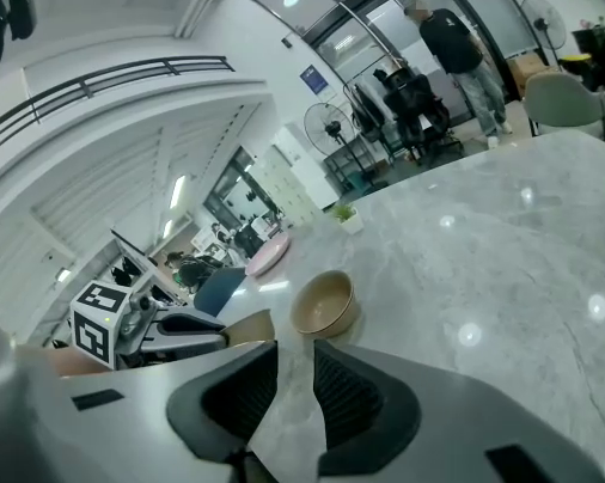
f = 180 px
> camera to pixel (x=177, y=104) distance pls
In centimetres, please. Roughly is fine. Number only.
151
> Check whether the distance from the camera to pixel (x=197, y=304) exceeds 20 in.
Yes.
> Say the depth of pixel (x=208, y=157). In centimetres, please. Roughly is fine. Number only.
385
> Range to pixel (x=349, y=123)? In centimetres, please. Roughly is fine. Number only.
275
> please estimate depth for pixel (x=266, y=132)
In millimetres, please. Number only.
3388
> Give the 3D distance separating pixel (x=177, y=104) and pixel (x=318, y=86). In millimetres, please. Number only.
2215
